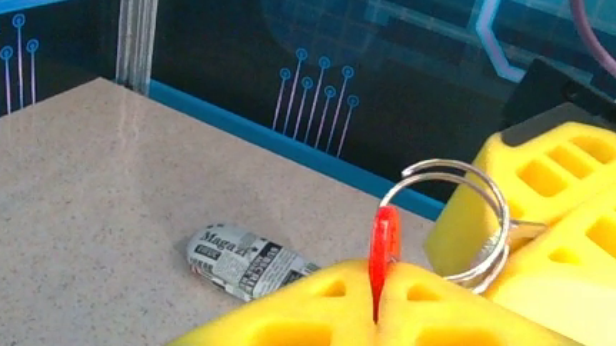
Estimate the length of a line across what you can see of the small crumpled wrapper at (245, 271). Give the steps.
Actual size ≈ 6.2 cm
Opposite edges: (234, 297), (261, 237)
Apparent size = √((261 − 234)² + (297 − 237)²) = 66 px
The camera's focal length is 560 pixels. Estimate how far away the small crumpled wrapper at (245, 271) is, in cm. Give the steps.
Distance = focal length × actual size / apparent size = 560 × 6.2 / 66 = 52.6 cm
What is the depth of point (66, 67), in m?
0.781
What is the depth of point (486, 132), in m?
0.739
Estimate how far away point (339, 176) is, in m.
0.800
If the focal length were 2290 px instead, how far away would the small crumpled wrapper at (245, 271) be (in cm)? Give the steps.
Distance = focal length × actual size / apparent size = 2290 × 6.2 / 66 = 215.1 cm
